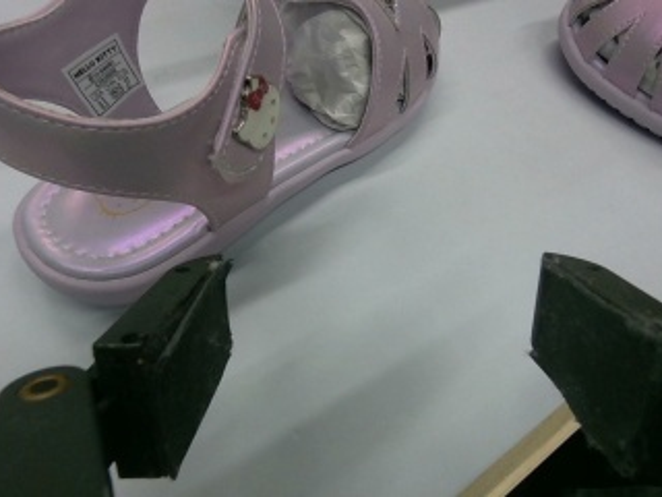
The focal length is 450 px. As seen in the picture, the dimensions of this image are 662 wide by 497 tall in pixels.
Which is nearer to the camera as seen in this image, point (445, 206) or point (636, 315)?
point (636, 315)

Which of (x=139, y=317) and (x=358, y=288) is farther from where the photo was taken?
(x=358, y=288)

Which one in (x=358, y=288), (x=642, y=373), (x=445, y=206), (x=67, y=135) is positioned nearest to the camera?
(x=642, y=373)

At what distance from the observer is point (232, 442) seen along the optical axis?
4.55 inches

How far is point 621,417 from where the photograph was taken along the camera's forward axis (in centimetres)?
6.7

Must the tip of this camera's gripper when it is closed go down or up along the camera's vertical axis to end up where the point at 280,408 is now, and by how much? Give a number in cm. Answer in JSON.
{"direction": "down", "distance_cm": 3.6}

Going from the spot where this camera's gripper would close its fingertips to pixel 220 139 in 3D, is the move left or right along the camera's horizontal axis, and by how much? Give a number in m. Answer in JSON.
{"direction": "left", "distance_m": 0.039}

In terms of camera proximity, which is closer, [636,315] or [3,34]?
[636,315]

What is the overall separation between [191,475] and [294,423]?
0.091ft

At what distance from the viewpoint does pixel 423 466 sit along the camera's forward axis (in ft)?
0.380

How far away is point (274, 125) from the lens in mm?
114

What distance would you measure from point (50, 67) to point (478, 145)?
15.1 centimetres

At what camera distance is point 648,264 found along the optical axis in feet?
0.525

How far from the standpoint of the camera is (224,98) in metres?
0.105

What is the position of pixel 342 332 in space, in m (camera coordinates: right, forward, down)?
(0.003, 0.135, 0.025)

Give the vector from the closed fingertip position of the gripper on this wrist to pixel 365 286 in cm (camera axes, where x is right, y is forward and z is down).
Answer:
(-0.3, 3.1, 0.5)

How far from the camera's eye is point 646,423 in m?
0.062

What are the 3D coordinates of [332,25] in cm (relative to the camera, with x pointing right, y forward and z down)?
(0.0, 14.7, -7.3)

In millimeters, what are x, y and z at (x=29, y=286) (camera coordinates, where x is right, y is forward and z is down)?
(-88, 134, 11)

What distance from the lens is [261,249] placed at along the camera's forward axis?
14.8 cm

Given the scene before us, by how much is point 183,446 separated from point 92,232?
0.077 metres

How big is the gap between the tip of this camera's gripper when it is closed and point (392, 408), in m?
0.038

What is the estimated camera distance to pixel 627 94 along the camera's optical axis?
20.0 cm

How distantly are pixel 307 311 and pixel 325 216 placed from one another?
0.037m

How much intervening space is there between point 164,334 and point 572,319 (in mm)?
68

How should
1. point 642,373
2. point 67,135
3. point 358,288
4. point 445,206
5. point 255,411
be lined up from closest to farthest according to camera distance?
point 642,373, point 67,135, point 255,411, point 358,288, point 445,206

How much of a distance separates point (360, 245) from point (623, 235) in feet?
0.337
